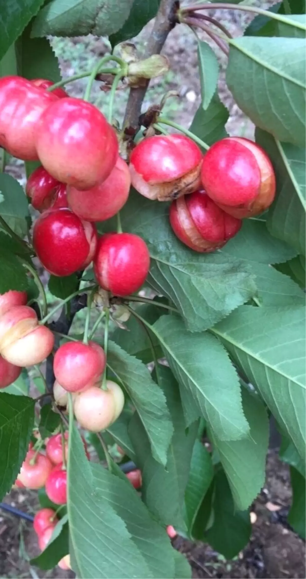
| width (the cherry near (76, 143)) | 2.2 cm |
| the green stem near (64, 302)–the drooping leaf near (143, 399) distance | 4.1 cm |
| distance from camera to the drooping leaf near (143, 399) | 25.9 cm |
